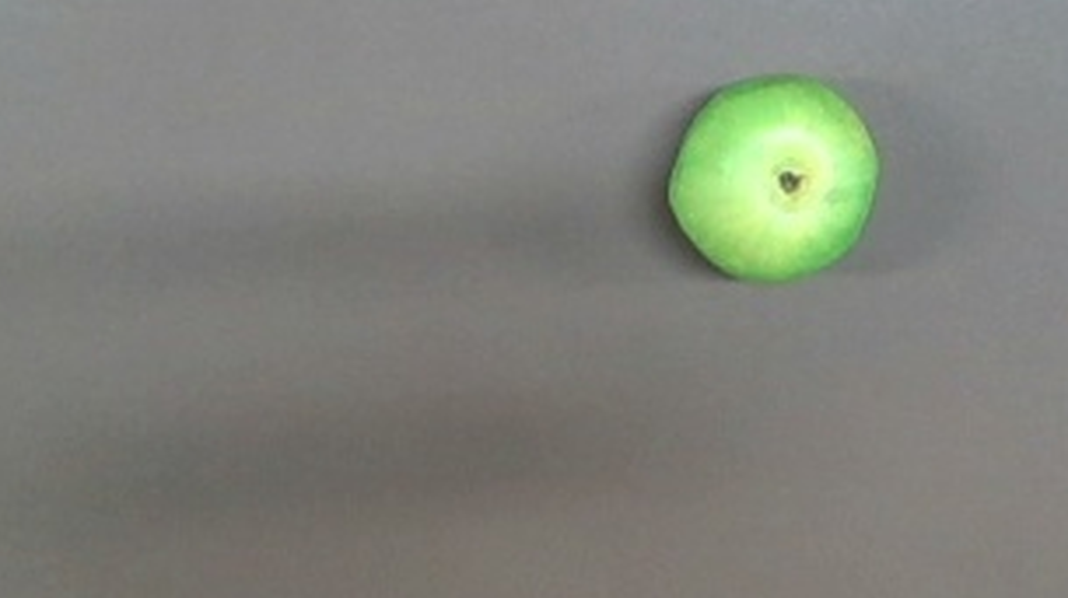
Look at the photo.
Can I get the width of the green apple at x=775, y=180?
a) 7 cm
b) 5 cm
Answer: a
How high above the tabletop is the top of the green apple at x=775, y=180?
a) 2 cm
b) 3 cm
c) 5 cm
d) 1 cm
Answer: c
